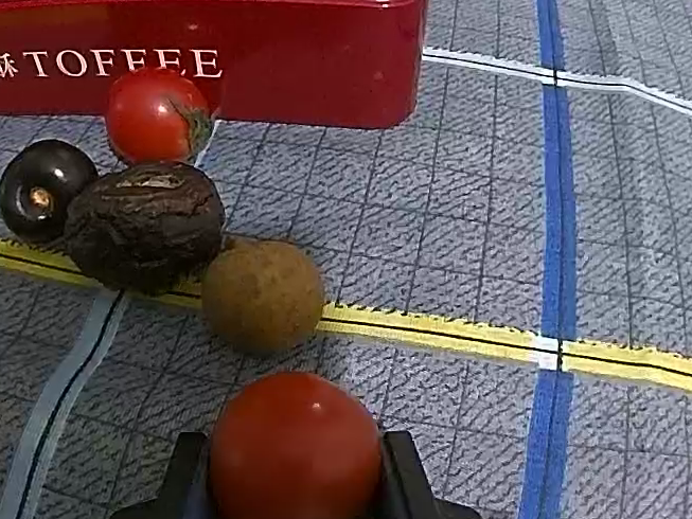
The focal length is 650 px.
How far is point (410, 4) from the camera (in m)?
0.155
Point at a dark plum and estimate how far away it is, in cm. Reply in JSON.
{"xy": [42, 191], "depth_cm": 15.3}
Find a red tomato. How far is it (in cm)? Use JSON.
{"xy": [294, 455], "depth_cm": 10.6}
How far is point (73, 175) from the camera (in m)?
0.153
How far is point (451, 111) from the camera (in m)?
0.192
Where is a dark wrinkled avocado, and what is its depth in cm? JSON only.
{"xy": [143, 222], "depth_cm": 13.5}
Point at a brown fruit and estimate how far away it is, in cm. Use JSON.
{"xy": [262, 294], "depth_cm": 13.2}
